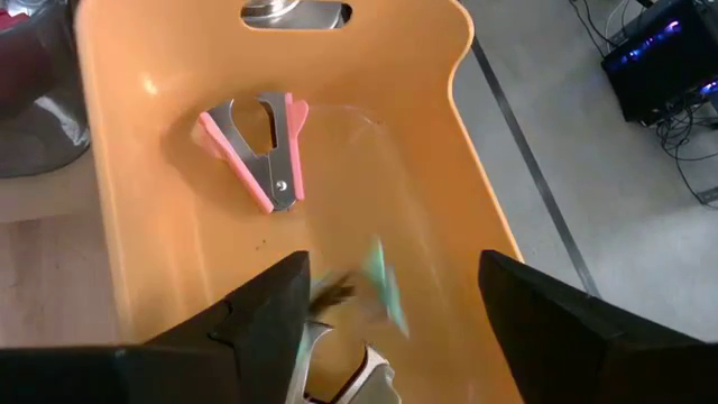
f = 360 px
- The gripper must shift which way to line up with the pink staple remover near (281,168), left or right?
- That's left.
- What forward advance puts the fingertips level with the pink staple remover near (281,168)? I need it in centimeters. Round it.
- Approximately 7 cm.
